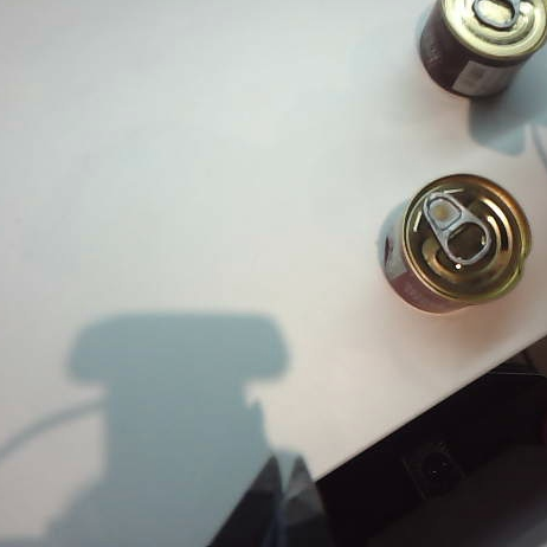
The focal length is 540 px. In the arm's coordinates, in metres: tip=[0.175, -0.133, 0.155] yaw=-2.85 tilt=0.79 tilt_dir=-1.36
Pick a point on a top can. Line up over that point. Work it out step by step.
Top can: pixel (501, 19)
Spot straight below the gripper: (285, 443)
Error right in the picture ≈ 0.087 m
Error up in the picture ≈ 0.184 m
Picture right, in the arm's axes = (cos(yaw), sin(yaw)) = (cos(-2.85), sin(-2.85)) = (-0.958, -0.287)
Picture up, in the arm's axes = (-sin(yaw), cos(yaw)) = (0.287, -0.958)
Move = error right × picture right + error up × picture up = 0.087 × (-0.958, -0.287) + 0.184 × (0.287, -0.958) = (-0.031, -0.201) m
Goal = tip + move = (0.175, -0.133) + (-0.031, -0.201) = (0.144, -0.334) m
Distance to move = √((-0.031)² + (-0.201)²) = 0.203 m
Lined up to begin with (within 0.02 m)? 0.203 ≥ 0.02, so no
